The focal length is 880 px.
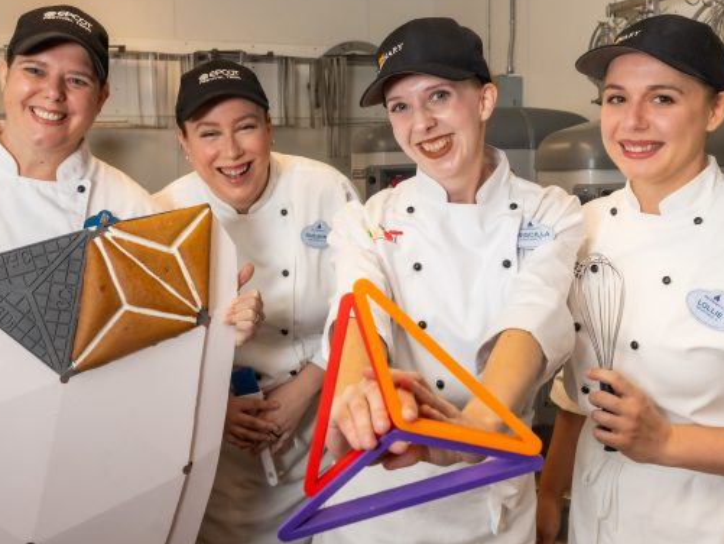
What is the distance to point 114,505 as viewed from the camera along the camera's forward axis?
4.86 feet

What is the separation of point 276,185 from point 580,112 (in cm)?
255

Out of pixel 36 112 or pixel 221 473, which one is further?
pixel 221 473

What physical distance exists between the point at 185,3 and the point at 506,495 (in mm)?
4200

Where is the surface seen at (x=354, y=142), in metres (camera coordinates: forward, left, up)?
(4.11, 0.03, 0.60)

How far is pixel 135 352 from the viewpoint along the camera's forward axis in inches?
58.4

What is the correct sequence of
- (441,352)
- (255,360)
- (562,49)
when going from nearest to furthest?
(441,352) < (255,360) < (562,49)

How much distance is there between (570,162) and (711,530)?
157cm

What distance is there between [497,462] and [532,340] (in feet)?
1.23

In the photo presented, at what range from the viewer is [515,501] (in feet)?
4.98

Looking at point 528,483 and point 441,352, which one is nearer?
point 441,352

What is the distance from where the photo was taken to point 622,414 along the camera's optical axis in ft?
4.03

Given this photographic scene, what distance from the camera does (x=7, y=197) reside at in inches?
65.6

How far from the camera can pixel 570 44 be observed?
4.26m

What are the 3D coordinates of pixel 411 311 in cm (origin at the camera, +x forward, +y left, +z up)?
(152, -8, -7)

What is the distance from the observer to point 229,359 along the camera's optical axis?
62.2 inches

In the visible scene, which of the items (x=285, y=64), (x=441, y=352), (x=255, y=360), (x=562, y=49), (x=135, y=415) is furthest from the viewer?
(x=285, y=64)

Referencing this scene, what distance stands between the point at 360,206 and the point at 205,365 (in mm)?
403

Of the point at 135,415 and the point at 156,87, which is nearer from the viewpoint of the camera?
the point at 135,415

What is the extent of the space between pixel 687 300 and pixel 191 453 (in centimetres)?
86

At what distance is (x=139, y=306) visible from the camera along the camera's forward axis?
146 cm

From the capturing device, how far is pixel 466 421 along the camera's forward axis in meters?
1.11

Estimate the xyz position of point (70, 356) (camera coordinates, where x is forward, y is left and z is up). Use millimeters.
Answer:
(1421, 477, -138)
